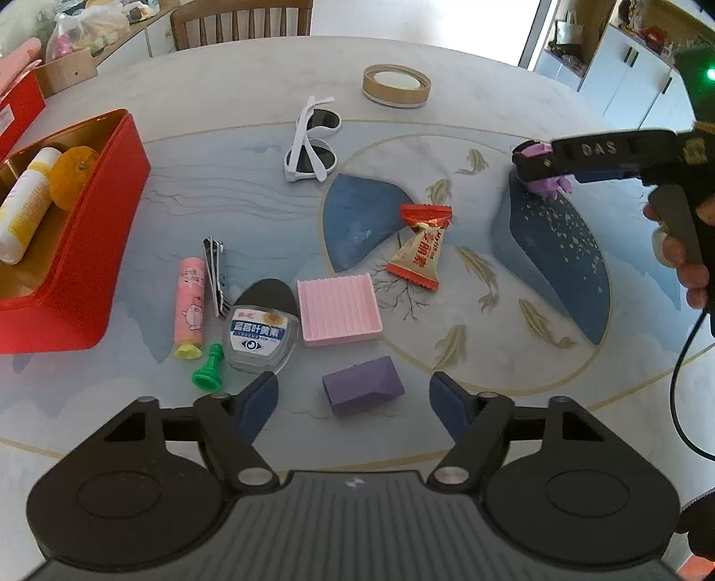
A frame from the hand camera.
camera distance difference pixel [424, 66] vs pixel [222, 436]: 322 millimeters
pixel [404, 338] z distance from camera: 188 millimeters
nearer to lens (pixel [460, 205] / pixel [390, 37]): Pixel [460, 205]
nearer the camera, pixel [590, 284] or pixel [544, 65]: Pixel [590, 284]
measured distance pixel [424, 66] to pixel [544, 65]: 2781 millimeters
